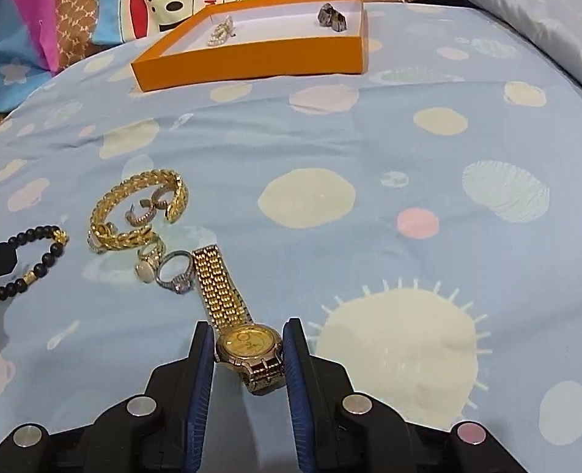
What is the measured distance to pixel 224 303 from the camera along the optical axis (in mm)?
148

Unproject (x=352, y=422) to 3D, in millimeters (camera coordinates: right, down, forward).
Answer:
(14, 40, 75)

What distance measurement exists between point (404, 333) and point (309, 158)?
0.114 meters

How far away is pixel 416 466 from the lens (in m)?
0.067

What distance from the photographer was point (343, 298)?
0.146 m

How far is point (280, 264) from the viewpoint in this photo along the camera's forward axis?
0.533ft

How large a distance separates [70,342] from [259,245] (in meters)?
0.101

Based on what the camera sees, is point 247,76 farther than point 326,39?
Yes

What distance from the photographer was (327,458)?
6.9 centimetres

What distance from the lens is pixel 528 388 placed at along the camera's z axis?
107 millimetres

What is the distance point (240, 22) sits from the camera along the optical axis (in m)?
0.434

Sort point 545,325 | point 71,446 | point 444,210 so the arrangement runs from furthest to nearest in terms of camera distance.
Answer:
point 444,210 → point 545,325 → point 71,446

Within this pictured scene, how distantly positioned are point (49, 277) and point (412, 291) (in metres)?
0.186

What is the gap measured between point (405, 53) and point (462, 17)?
6.38 inches

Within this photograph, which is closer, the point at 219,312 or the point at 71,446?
the point at 71,446

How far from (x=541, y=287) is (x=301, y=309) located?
0.336 ft

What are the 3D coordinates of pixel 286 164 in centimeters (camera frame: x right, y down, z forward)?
(-0.2, -4.0, 20.8)

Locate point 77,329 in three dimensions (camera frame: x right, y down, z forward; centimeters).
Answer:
(-10.0, 4.4, 15.4)

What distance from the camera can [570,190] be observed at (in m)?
0.163

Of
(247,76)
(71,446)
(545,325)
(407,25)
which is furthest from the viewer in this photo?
(407,25)

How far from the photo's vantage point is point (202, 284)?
15.5cm

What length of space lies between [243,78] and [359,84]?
0.101 meters

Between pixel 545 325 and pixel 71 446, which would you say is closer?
pixel 71 446
